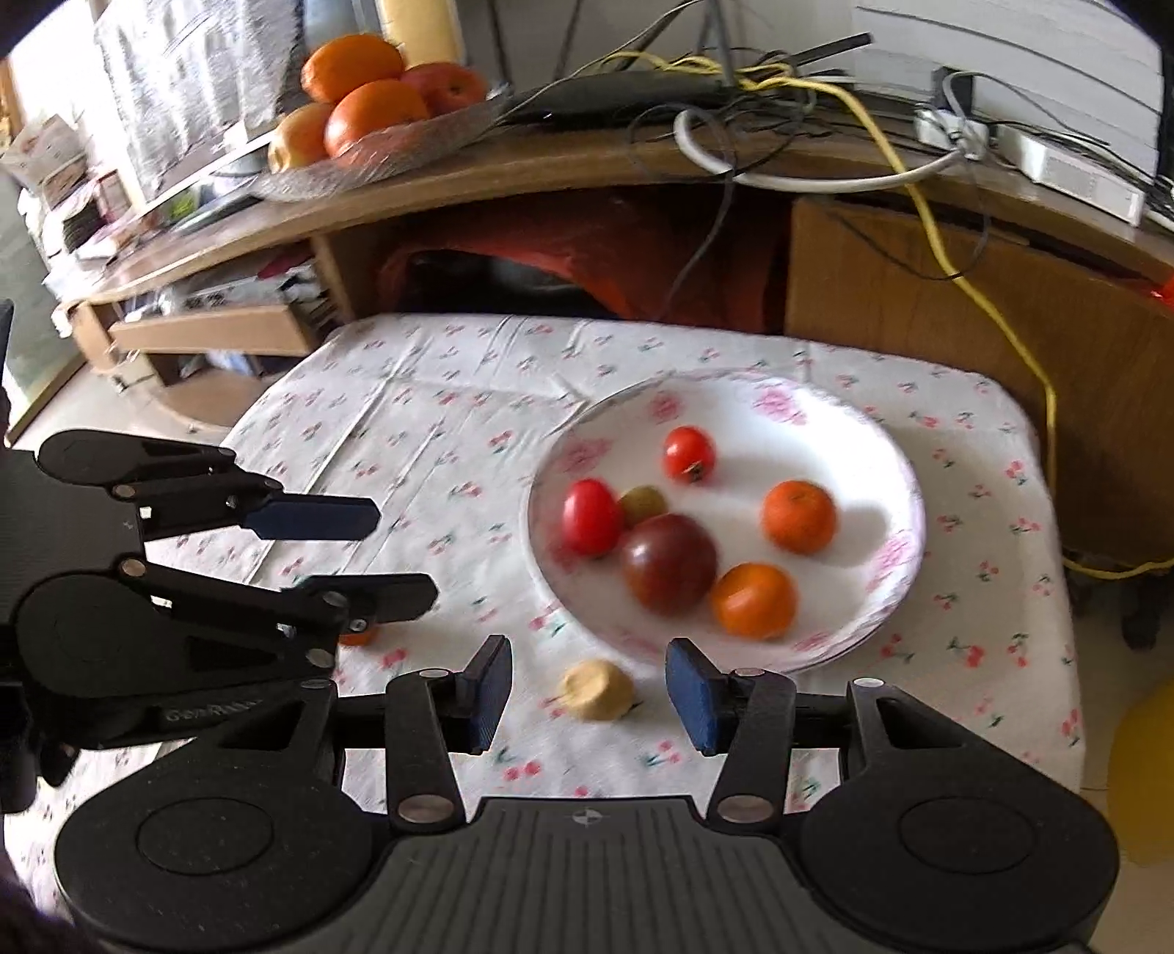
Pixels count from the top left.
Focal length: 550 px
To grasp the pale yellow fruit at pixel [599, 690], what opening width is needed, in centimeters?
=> I'd estimate 3.1 cm.
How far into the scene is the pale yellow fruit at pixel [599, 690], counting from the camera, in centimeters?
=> The depth is 19.8 cm.
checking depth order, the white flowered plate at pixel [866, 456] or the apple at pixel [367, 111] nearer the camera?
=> the white flowered plate
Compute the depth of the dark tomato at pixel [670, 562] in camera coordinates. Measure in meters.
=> Somewhere near 0.210 m.
